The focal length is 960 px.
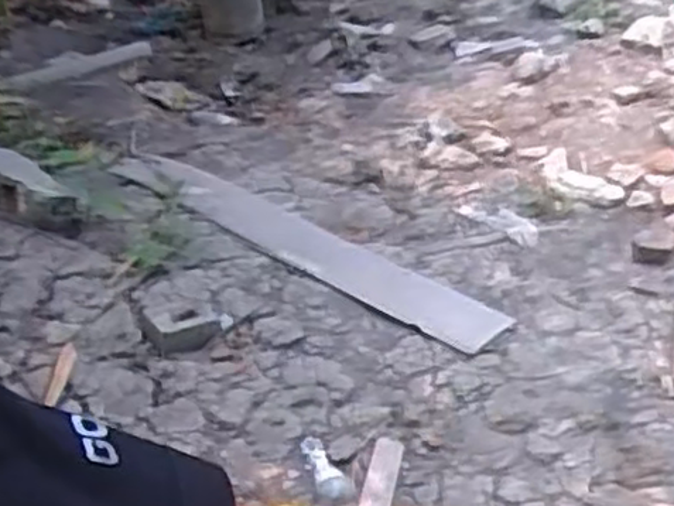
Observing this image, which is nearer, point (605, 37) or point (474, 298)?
point (474, 298)

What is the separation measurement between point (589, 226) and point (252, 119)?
0.775 m

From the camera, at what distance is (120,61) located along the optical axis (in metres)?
2.214

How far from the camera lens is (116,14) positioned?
234.7 cm

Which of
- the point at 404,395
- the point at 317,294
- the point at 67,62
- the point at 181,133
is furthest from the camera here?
the point at 67,62

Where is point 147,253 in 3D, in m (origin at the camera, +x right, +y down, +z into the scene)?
(-0.304, 0.001, 1.529)

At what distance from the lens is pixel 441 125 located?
1.916m

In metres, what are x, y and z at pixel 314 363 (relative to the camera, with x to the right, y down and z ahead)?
(-0.033, 0.159, 1.375)

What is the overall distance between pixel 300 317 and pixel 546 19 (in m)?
1.223

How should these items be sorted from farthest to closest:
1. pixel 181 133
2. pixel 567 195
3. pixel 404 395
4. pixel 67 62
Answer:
pixel 67 62
pixel 181 133
pixel 567 195
pixel 404 395

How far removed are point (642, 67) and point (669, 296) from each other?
2.304 ft

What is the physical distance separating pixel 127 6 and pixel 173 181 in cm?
82.2

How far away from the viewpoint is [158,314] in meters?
1.409

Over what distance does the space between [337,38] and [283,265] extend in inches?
35.86

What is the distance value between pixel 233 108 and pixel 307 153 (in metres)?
0.331

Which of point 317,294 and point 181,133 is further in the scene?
point 181,133

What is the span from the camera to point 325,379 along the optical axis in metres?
1.357

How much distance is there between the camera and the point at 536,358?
141.6 centimetres

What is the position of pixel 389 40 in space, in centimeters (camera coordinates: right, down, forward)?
(12.3, -50.0, 226.1)

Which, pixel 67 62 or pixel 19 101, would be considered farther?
pixel 67 62

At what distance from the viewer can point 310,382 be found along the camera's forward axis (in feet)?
4.425

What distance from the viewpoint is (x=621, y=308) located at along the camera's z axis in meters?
1.519

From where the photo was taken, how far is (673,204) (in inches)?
67.58
